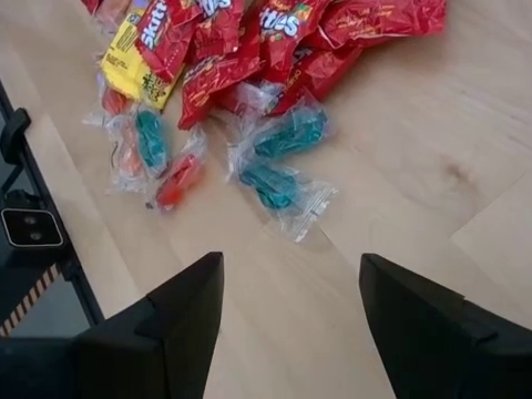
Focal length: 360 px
**Question:** Which one, the yellow packet near (x=131, y=78) or the teal sweet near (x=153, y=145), is closer to the gripper's fingertips?
**Answer:** teal sweet

**Question:** which way does the teal sweet need to move to get to the red packet near (x=362, y=22)? left or right?
**Answer:** right

**Question:** Would carrying the yellow packet near (x=131, y=78) to the red packet near (x=362, y=22) move it farther from the camera or closer to the camera?
**Answer:** closer

**Question:** The red packet near (x=362, y=22) remains still. In the picture, must the teal sweet travel down or up to get to it?
**Answer:** up

